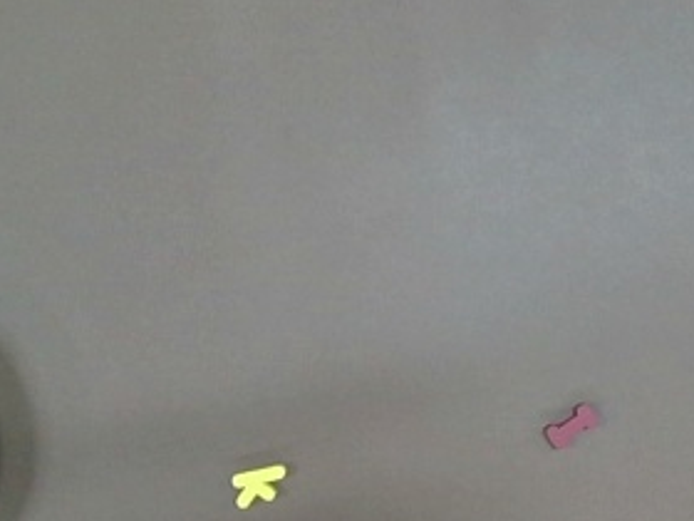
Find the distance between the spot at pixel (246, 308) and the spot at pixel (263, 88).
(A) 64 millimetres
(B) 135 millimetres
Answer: (B)
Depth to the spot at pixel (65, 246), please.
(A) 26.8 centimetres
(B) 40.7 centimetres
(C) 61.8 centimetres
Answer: (C)
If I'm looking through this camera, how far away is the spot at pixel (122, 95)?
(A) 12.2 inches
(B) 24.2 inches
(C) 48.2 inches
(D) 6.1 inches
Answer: (B)
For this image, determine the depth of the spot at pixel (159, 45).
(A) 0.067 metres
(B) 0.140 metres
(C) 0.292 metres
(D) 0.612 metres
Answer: (D)
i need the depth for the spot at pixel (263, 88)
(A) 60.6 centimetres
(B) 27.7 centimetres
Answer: (A)
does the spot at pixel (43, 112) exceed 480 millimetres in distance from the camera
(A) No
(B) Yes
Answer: (B)
